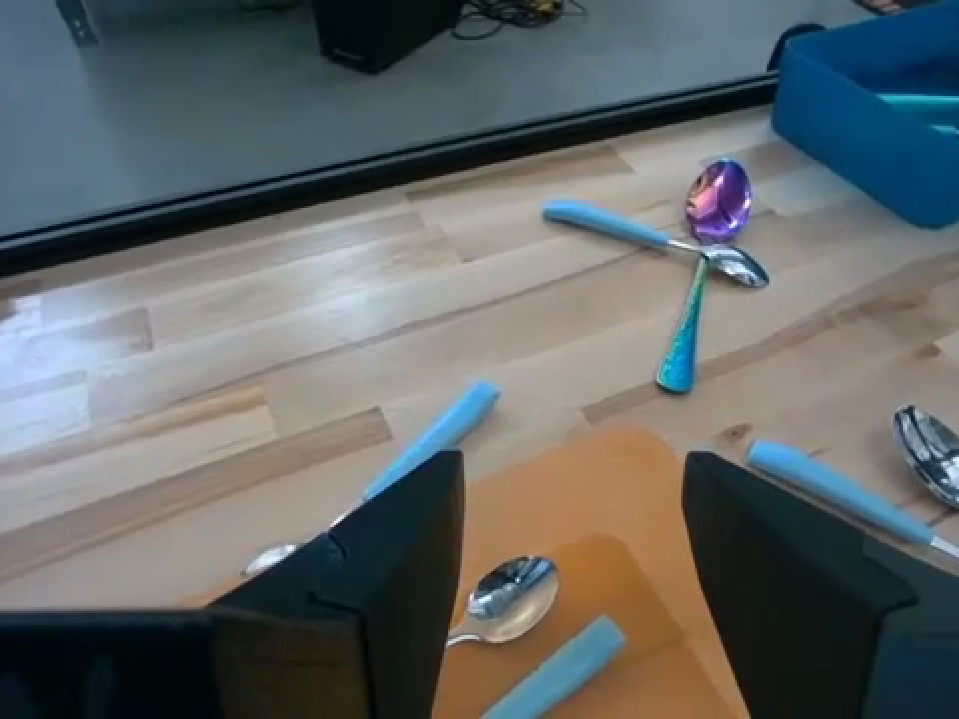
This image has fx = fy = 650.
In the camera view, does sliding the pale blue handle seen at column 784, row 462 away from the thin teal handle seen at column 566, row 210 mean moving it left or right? right
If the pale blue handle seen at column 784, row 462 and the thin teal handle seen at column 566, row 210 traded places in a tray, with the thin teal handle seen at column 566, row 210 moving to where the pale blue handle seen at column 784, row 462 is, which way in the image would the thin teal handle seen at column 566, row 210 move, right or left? right
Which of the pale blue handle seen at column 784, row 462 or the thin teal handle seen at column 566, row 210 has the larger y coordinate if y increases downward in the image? the pale blue handle
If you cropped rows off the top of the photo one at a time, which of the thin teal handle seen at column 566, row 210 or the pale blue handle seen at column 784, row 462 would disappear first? the thin teal handle
